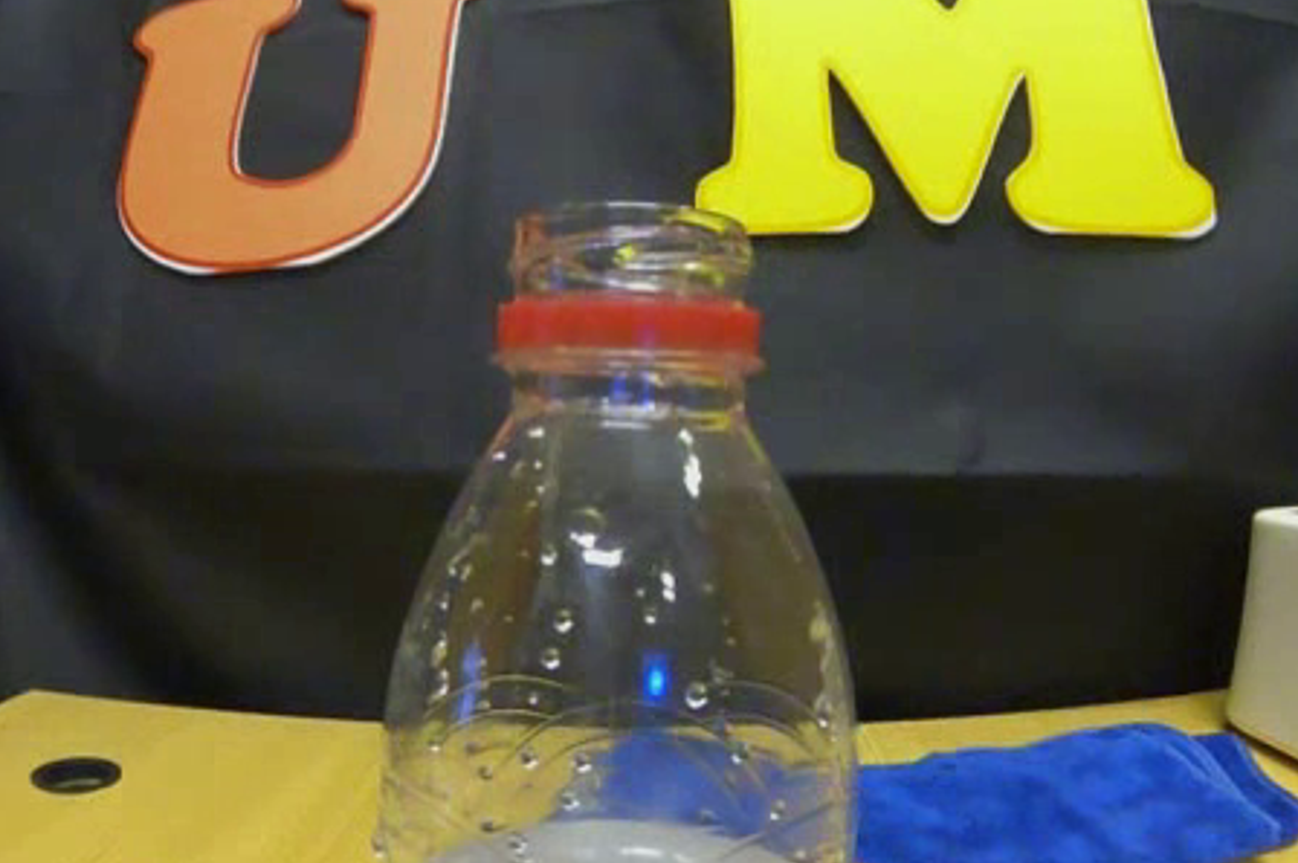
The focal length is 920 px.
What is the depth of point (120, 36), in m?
0.573
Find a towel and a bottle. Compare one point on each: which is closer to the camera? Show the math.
Towel: at (1061, 823), depth ≈ 33.4 cm
Bottle: at (612, 815), depth ≈ 9.2 cm
Comparison: 9.2 < 33.4
Closer to the camera: bottle
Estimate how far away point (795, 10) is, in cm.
49.7
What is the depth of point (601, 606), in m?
0.095
